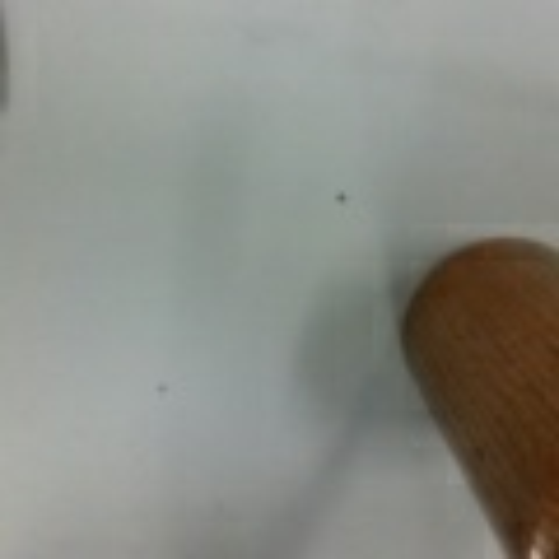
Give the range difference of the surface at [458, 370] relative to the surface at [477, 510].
-10.6 cm
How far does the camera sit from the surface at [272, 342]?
32.7 cm
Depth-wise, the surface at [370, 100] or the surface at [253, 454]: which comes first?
The surface at [370, 100]
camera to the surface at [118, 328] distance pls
31.9 cm
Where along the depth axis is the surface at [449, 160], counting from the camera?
30.4 cm
